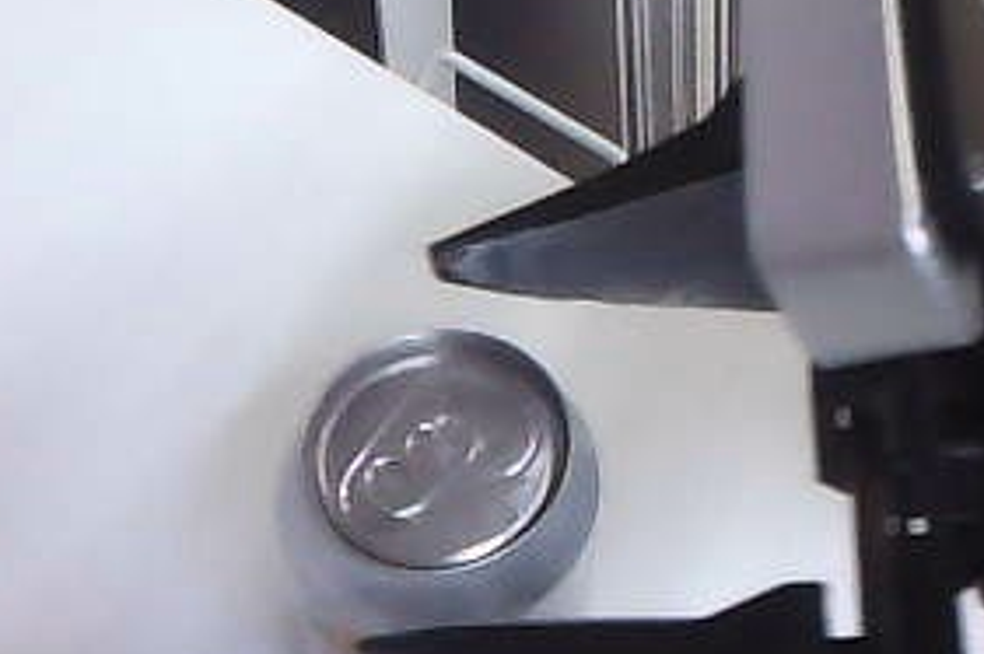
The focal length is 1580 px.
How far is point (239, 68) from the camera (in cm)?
52.6
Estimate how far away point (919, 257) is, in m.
0.194
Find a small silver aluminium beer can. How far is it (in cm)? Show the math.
Pixel: (442, 494)
Edges: (292, 479), (527, 604)
Apparent size = √((527 - 292)² + (604 - 479)²) = 266 px
Real size ≈ 5.2 cm
Distance = focal length · real size / apparent size = 1580 · 5.2 / 266 = 30.9 cm
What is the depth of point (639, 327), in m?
0.476
